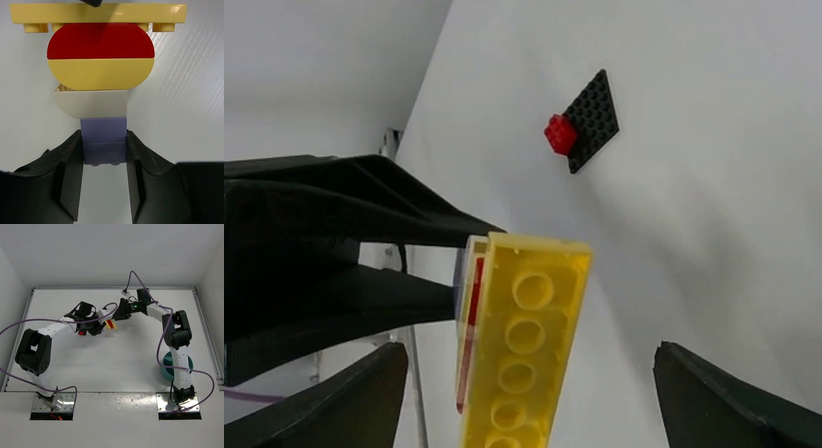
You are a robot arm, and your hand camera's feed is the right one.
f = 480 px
The red stud at pixel x=560, y=132, relative to the gripper: left side or right side?
Right.
Operator question: is the small black plate at pixel x=594, y=116 on the right of the gripper? Yes or no?
Yes.
How far off is the yellow brick at pixel x=521, y=358 from the hand's fingertips in cm?
1 centimeter.
Advance the TCP 50 centimeters along its approach direction: would it remain short of the small black plate at pixel x=594, y=116? Yes or no?
No.
